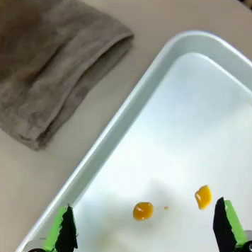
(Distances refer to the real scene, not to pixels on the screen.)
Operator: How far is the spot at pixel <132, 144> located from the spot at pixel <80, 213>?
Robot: 3 inches
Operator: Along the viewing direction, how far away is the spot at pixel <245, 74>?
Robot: 10 inches
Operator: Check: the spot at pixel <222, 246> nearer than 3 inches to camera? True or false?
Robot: false
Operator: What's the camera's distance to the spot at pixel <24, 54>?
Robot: 10 inches
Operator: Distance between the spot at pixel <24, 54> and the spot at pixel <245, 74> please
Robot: 9 inches
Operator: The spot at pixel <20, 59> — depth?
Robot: 10 inches
